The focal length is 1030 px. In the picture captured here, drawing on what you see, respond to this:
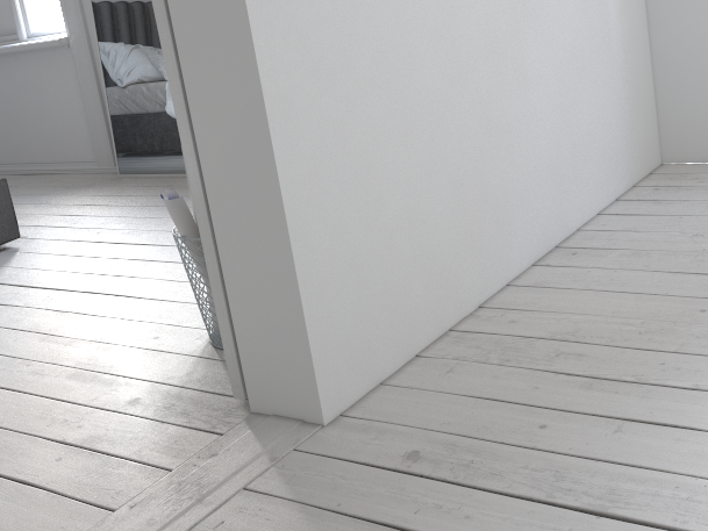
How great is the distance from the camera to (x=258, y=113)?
7.20 ft

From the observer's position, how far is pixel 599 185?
3.64 metres

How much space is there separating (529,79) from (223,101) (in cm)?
127

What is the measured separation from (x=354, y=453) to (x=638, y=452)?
58cm

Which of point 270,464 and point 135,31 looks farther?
point 135,31

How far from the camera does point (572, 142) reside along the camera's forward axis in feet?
11.3

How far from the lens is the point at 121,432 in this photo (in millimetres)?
2531

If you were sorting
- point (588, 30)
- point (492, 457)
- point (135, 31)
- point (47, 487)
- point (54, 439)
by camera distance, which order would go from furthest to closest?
point (135, 31), point (588, 30), point (54, 439), point (47, 487), point (492, 457)

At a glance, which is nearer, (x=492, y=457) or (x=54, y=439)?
(x=492, y=457)

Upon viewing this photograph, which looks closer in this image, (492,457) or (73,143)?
(492,457)

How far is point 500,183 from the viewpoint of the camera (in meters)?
3.05

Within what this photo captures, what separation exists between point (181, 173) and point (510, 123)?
2.76 metres

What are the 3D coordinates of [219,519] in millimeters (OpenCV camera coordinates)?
(-270, 506, 2078)

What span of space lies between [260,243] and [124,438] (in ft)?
2.00

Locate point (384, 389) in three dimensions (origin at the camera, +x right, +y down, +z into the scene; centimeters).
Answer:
(7, 30, 254)

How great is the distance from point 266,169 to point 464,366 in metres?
0.74

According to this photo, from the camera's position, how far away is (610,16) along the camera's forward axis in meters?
3.68

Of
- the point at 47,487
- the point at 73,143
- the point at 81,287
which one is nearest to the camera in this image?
the point at 47,487

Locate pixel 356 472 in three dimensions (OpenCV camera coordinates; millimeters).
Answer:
(3, 427, 2179)

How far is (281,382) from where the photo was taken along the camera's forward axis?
7.99ft

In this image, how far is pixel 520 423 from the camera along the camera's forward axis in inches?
89.6

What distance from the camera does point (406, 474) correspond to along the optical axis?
2142 mm

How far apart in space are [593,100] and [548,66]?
1.20 ft
